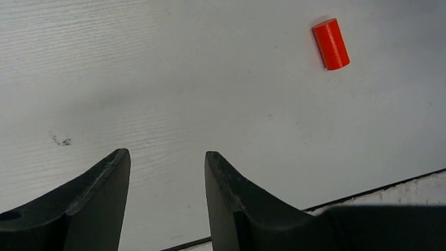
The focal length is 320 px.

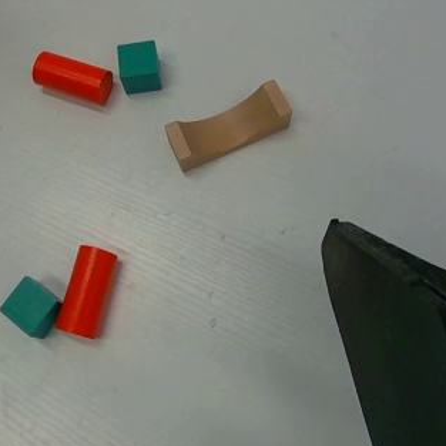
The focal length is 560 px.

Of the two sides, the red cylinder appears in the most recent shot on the left.
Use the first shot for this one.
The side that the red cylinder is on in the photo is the right.
